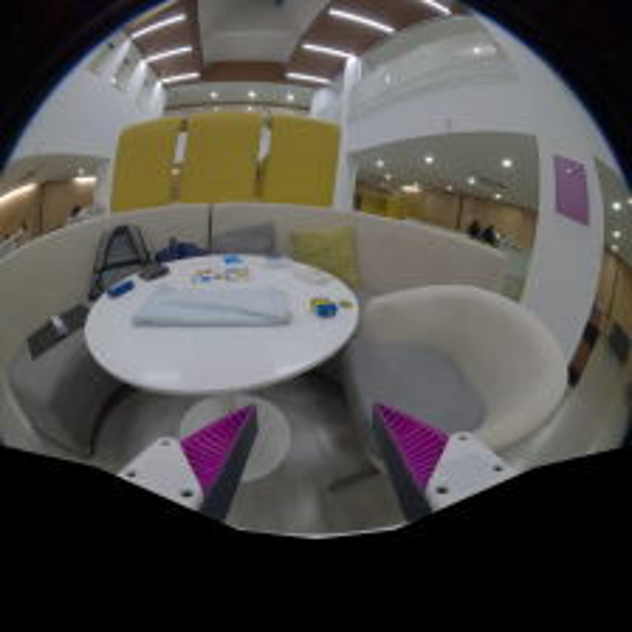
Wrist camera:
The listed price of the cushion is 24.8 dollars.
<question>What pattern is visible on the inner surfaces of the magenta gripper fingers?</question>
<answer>Parallel ridges</answer>
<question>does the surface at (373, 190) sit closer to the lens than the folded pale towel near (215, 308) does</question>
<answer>No</answer>
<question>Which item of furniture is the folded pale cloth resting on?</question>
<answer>The round white table</answer>
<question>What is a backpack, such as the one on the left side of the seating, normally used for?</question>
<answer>Carrying personal belongings</answer>
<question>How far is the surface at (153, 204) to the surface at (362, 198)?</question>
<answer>9.77 metres</answer>
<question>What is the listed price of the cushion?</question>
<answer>The listed price of the cushion is 24.8 dollars.</answer>
